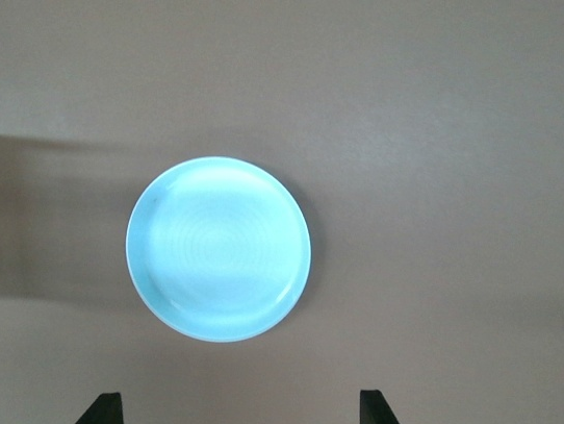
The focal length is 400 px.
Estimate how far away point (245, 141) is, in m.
0.40
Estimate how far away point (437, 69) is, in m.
0.37
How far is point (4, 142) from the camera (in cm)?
41.9
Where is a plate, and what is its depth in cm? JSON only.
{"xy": [220, 249], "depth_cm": 42.0}
